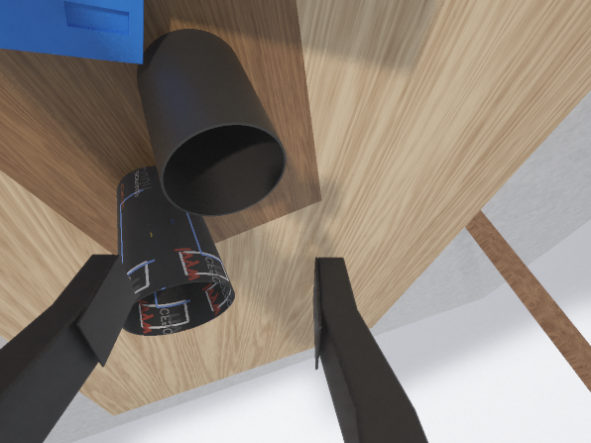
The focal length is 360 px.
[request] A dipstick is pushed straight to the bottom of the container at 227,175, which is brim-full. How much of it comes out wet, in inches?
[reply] Approx. 3.4in
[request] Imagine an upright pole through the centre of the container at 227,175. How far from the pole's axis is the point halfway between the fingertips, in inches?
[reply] Approx. 1.3in
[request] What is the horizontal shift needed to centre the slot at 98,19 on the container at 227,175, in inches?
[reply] Approx. 2.7in
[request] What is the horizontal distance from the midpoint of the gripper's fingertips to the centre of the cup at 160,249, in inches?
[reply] Approx. 4.9in
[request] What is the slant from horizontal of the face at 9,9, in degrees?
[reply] Approx. 0°
